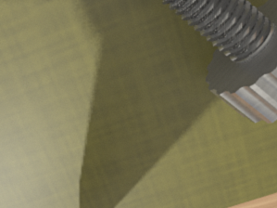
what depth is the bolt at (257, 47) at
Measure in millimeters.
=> About 84 millimeters from the camera.
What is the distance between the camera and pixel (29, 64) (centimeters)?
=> I'd estimate 9.7 centimeters.
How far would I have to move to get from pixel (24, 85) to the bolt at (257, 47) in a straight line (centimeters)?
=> ~5.9 centimeters
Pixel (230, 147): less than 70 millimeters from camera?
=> No
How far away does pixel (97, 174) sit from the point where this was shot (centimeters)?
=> 11.3 centimeters, roughly.
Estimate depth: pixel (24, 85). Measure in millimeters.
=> 99 millimeters from the camera.
